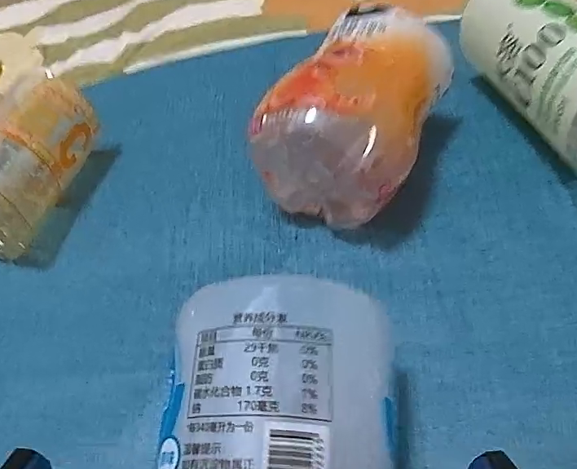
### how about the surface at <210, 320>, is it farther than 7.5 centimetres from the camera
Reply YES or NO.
YES

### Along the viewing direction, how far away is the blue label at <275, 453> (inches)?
about 3.6 inches

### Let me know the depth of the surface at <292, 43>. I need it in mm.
about 291 millimetres

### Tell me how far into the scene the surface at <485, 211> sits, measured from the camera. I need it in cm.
about 19.1 centimetres

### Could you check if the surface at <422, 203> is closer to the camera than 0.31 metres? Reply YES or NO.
YES

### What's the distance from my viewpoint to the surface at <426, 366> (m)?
about 0.158 metres

